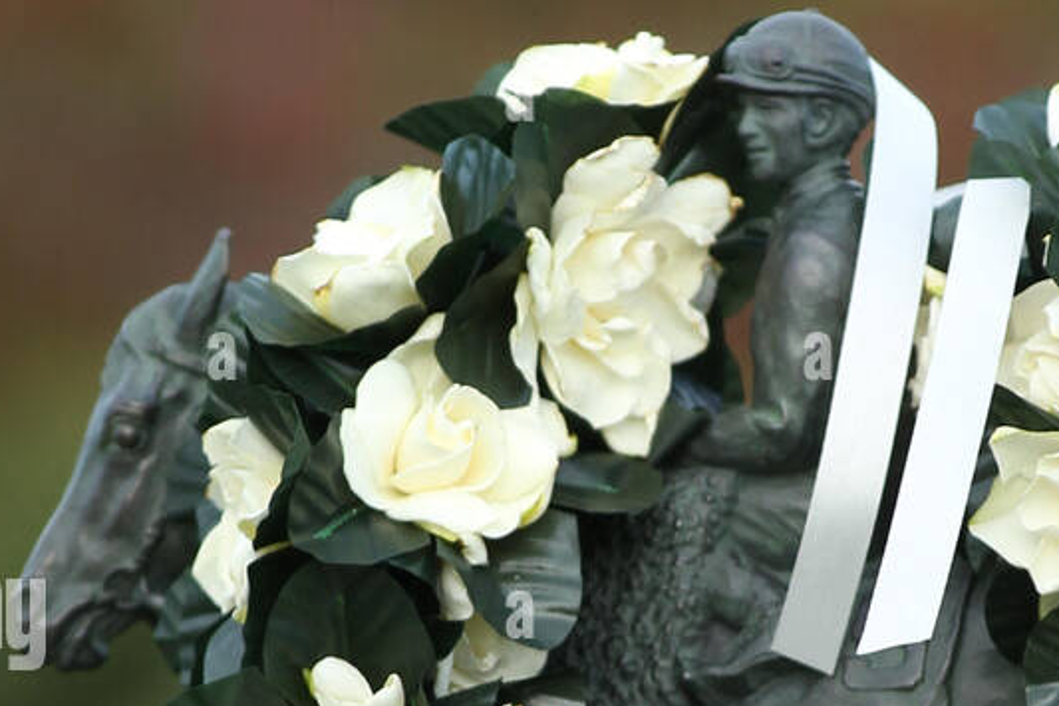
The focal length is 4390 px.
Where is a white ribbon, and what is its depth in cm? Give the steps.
Position in the image: (867, 380)
Opposite edges: (811, 669), (916, 98)
Size in pixels = sqrt((916 - 811)^2 + (669 - 98)^2) = 581 px
Actual size: about 17.6 cm
Distance = focal length * actual size / size in pixels = 4390 * 17.6 / 581 = 133.0 cm
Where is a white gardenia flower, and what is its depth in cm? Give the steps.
Position in the image: (618, 287)
Opposite edges: (591, 424), (652, 144)
Size in pixels = sqrt((652 - 591)^2 + (424 - 144)^2) = 287 px
Actual size: about 8.9 cm
Distance = focal length * actual size / size in pixels = 4390 * 8.9 / 287 = 136.1 cm
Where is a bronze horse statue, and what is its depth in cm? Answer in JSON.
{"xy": [712, 687], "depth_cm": 136.0}
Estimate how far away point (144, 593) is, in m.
1.42
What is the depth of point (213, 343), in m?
1.36
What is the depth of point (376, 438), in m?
1.31
